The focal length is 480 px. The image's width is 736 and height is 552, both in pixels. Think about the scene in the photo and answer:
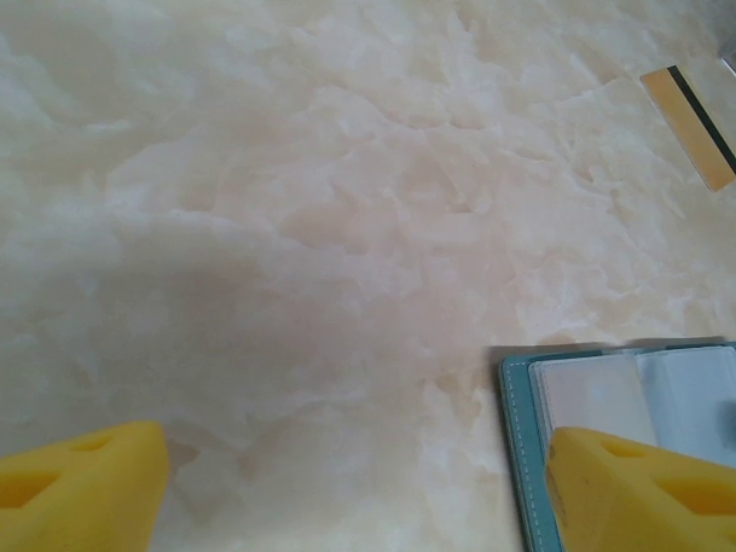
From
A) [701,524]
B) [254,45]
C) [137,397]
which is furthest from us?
[254,45]

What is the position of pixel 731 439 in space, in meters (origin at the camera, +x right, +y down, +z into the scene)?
(0.165, 0.074, 0.219)

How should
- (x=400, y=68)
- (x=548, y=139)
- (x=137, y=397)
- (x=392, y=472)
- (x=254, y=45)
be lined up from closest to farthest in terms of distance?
(x=137, y=397), (x=392, y=472), (x=254, y=45), (x=400, y=68), (x=548, y=139)

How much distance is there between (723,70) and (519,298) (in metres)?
0.294

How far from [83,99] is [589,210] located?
0.227 m

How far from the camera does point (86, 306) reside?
0.137 metres

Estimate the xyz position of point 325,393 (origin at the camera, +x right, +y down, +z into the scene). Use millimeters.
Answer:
(-14, 39, 158)

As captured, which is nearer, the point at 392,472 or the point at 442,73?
the point at 392,472

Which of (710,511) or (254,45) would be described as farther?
(254,45)

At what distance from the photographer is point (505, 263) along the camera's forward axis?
209 mm

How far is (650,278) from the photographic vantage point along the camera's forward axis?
0.807 ft

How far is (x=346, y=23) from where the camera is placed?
214mm

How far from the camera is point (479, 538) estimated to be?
0.165m

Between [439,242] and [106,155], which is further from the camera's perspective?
[439,242]

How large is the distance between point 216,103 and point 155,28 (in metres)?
0.037

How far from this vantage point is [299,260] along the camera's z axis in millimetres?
170

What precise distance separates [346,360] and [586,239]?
14.2 centimetres

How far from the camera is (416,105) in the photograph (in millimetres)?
216

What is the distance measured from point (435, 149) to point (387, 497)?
143mm

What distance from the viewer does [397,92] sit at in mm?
214

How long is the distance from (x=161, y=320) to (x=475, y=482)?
121 millimetres

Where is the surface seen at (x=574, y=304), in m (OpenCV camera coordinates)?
(0.094, 0.013, 0.218)

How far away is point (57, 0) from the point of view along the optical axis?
0.162m
